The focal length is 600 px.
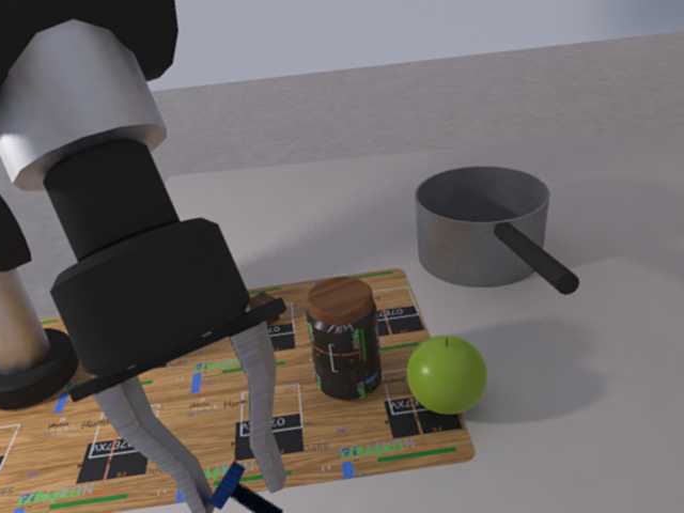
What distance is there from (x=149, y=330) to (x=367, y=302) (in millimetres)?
379

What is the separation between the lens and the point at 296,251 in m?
0.900

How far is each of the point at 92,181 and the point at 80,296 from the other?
4.4cm

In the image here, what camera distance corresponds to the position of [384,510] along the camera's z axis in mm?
515

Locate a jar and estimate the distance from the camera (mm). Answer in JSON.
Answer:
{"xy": [344, 338], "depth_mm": 578}

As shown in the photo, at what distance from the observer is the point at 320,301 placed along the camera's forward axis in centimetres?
58.5

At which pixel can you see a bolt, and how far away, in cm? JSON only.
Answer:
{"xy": [239, 493], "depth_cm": 24.8}

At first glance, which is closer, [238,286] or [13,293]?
[238,286]

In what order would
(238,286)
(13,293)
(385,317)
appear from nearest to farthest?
(238,286) < (13,293) < (385,317)

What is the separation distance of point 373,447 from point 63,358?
37.2cm

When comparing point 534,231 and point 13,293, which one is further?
point 534,231

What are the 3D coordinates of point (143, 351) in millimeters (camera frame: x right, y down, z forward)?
(-71, 34, 212)

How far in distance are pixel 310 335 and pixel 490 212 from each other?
411 millimetres

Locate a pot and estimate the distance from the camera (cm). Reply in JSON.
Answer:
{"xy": [482, 243], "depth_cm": 74.2}

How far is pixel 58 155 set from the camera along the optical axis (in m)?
0.222

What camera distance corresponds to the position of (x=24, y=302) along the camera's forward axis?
644 mm

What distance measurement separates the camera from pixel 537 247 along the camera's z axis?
64.0 cm

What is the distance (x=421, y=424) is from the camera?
592 mm

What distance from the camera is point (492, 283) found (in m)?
0.774

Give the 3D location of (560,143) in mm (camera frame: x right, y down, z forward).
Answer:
(407, -210, 1146)
